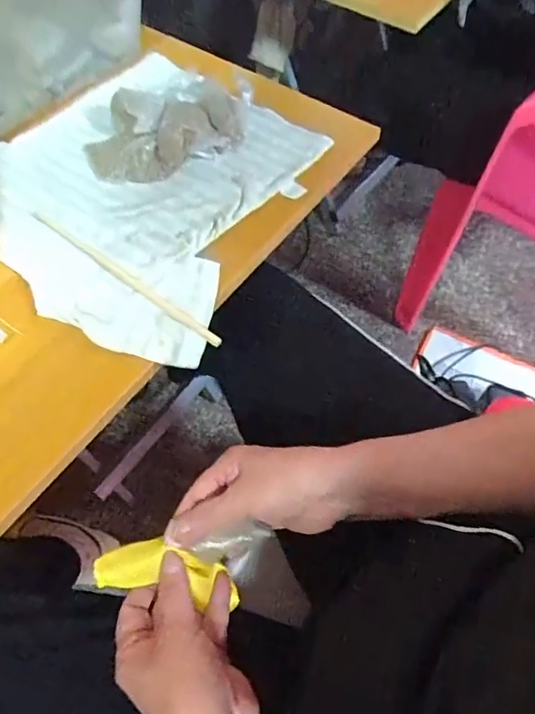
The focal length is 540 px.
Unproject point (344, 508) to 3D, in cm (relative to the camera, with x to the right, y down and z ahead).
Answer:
(5.2, 10.2, 36.1)

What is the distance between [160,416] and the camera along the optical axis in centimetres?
88.3

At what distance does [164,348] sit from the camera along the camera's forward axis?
0.43m

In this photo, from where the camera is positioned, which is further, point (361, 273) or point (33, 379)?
point (361, 273)

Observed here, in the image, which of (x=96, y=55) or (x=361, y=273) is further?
(x=361, y=273)

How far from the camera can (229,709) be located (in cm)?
30.4

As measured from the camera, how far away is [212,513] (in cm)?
37.0

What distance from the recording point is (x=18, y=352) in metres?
0.43

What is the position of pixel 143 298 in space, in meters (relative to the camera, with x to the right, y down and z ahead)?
(-0.103, -0.049, 0.446)

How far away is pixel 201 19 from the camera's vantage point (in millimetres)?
852

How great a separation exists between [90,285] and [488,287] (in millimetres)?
880

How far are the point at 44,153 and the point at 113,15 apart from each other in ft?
0.56

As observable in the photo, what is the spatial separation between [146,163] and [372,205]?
2.390 feet

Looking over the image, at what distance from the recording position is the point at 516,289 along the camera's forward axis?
108.6cm

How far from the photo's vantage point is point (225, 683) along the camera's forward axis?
31.9 centimetres

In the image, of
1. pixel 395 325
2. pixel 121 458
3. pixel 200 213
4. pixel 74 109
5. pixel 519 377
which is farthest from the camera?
pixel 395 325

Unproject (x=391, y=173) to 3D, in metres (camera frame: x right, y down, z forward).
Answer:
(0.261, -0.386, 1.130)

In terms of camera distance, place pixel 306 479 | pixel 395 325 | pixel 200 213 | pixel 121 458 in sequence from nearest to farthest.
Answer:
pixel 306 479
pixel 200 213
pixel 121 458
pixel 395 325

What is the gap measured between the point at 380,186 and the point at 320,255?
0.20m

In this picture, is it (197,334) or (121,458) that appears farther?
(121,458)

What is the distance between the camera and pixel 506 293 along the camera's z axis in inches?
42.58

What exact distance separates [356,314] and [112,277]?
2.173ft

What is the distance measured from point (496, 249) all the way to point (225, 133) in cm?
79.2
